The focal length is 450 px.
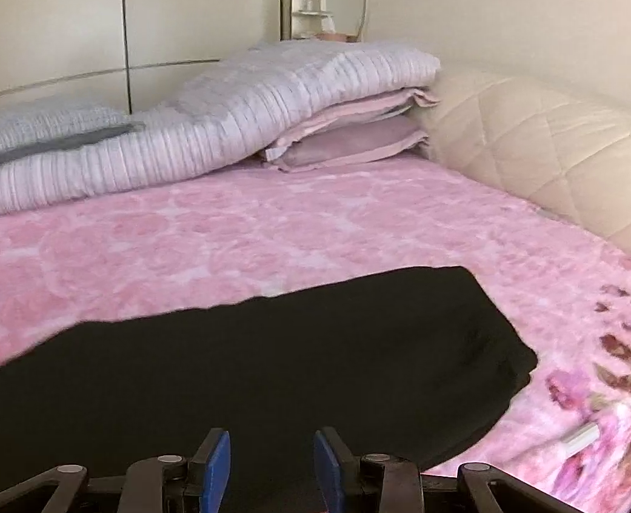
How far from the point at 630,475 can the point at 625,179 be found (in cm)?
51.2

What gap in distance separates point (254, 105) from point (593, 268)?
0.713 m

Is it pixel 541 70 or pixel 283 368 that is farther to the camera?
pixel 541 70

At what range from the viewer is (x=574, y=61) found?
35.37 inches

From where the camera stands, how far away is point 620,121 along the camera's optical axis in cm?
69.6

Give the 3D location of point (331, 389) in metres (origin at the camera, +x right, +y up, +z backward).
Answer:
(0.012, -0.097, -0.320)

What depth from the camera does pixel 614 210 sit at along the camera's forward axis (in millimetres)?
685

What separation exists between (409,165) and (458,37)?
20.64 inches

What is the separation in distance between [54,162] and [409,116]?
85.8 centimetres

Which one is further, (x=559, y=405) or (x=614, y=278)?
(x=614, y=278)

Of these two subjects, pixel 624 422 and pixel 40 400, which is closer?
pixel 40 400

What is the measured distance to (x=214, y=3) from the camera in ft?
6.563

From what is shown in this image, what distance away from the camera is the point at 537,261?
0.620 metres

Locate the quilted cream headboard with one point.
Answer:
(571,165)

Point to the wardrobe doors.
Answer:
[123, 12]

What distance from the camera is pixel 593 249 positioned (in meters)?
0.664

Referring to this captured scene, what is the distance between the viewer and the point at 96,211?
773 mm

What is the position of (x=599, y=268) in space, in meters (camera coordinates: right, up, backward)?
(0.442, -0.001, -0.602)

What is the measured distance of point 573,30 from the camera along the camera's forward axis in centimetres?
87.6
